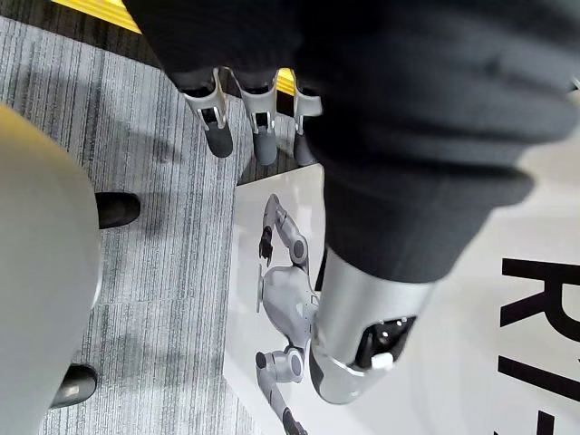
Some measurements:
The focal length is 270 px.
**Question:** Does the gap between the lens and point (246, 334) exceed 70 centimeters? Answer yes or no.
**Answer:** No

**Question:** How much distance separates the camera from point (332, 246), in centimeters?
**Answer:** 7.0 centimeters

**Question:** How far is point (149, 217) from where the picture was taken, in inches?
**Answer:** 21.9 inches

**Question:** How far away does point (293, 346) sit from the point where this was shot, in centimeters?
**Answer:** 40.6 centimeters

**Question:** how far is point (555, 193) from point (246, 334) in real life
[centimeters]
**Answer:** 53.1 centimeters

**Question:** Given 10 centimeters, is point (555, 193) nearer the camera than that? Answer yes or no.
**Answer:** No

